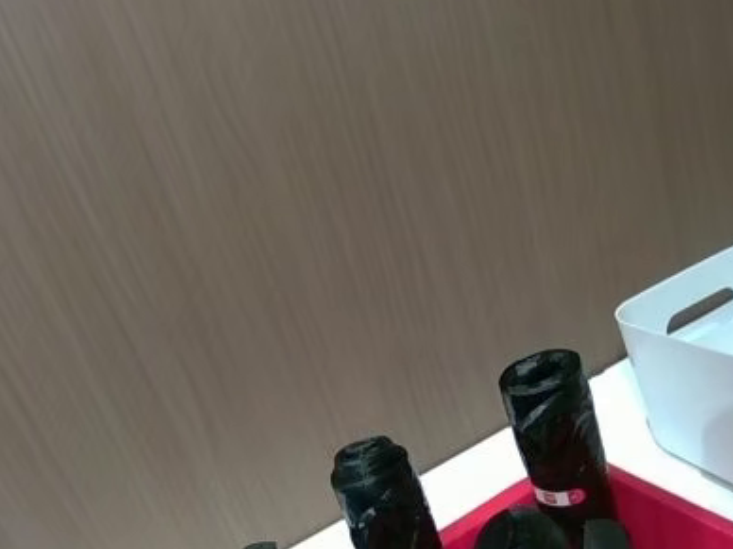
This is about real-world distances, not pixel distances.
the spot at pixel (707, 263) ↔ the spot at pixel (110, 165) distance:
45.0 centimeters
spatial distance the spot at pixel (658, 146) to the spot at pixel (586, 189):
9.3 centimeters
3D distance between the spot at pixel (150, 140) and the spot at pixel (571, 117):
35.5 centimeters
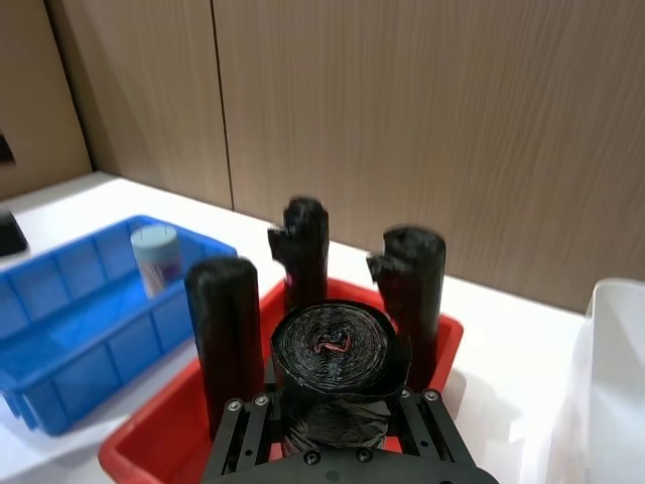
the spot at pixel (627, 303) ↔ the spot at pixel (275, 180) distance:
46.3 centimeters
spatial distance the spot at pixel (609, 154) to the spot at pixel (252, 35):
44.6 centimeters
3D distance between the spot at pixel (357, 350) and the spot at pixel (114, 406):
31.3 centimeters
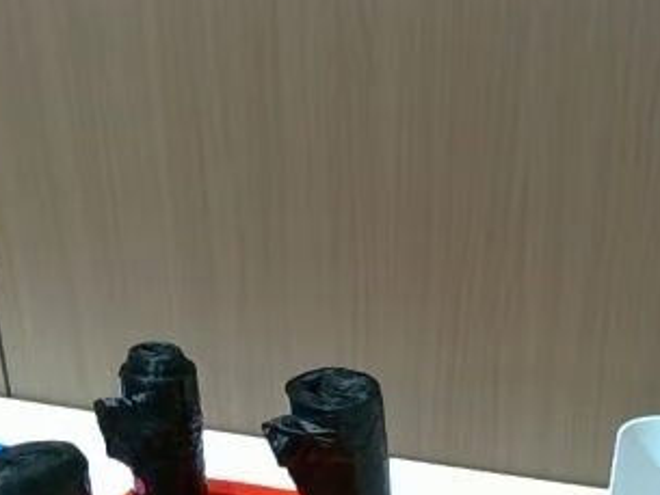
the spot at pixel (568, 3) ↔ the spot at pixel (360, 260) distance:
21.7 centimeters
spatial distance the spot at pixel (27, 11) to the spot at pixel (314, 9):
22.3 centimeters
3D distance between the spot at pixel (342, 485) and the spot at pixel (613, 119):
29.5 centimeters
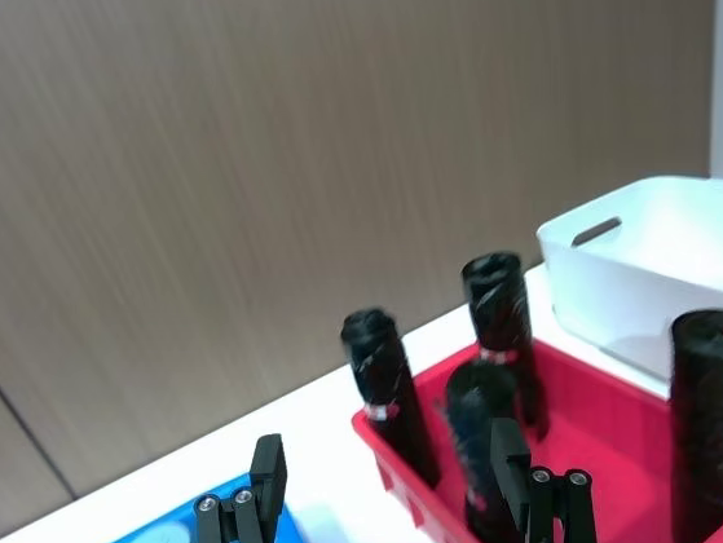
the spot at pixel (95, 145) ↔ the spot at pixel (630, 95) distance:
67.7 centimeters
spatial distance the spot at pixel (208, 482) to the spot at pixel (318, 301):
21.6 centimeters
3D distance between the spot at pixel (690, 101) and the spot at pixel (267, 35):
65.5 centimeters
